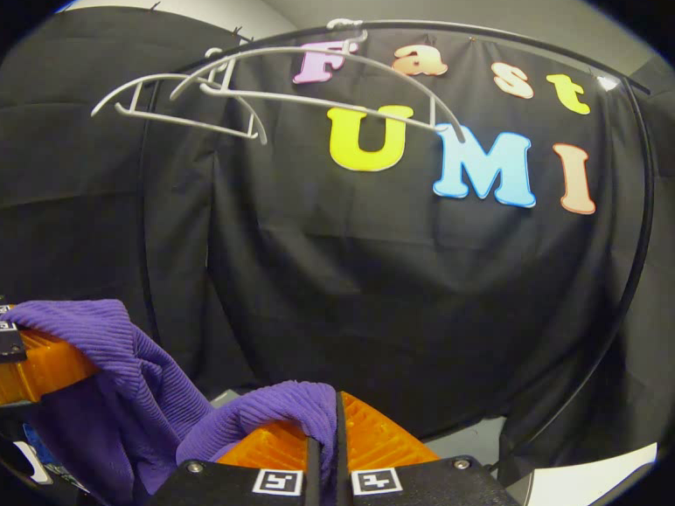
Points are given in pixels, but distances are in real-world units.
- I want to know how far pixel 219,190 is from pixel 192,206.
- 13.0 centimetres
- Pixel 268,233 from pixel 168,287, distance?
- 46.1 centimetres
- please estimate depth for pixel 268,233
- 98.0 centimetres
- I'd like to know which is nearer the camera: pixel 330,402 or pixel 372,270.
- Pixel 330,402
- Do you think pixel 219,190 or pixel 483,119 is closer to the camera?
- Pixel 483,119
- distance pixel 483,119 and pixel 330,402
- 108.3 centimetres
- I want to know how far pixel 168,287 is from the camera.
- 92.2 centimetres
